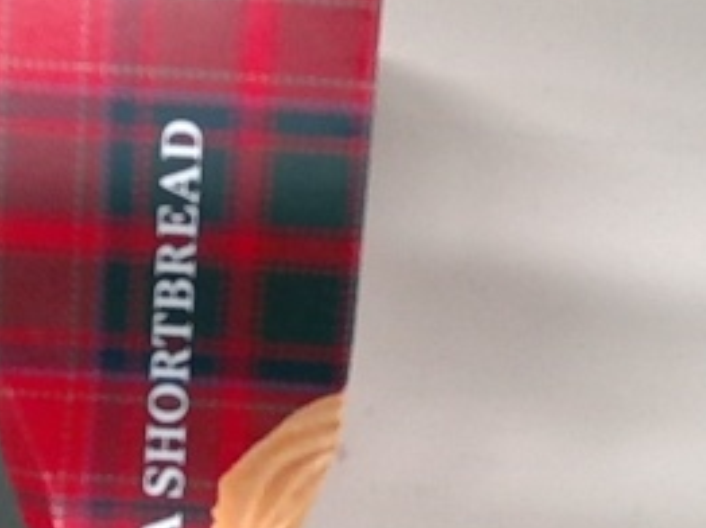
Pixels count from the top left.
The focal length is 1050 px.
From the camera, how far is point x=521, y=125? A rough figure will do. 28 cm
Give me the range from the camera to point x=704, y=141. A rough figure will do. 29 cm
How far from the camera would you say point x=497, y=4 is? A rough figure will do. 27 cm
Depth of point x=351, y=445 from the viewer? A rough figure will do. 28 cm
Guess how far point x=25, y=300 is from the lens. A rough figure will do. 11 cm
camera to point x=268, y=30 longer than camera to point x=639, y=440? No
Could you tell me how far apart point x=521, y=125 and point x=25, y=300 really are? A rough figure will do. 19 cm
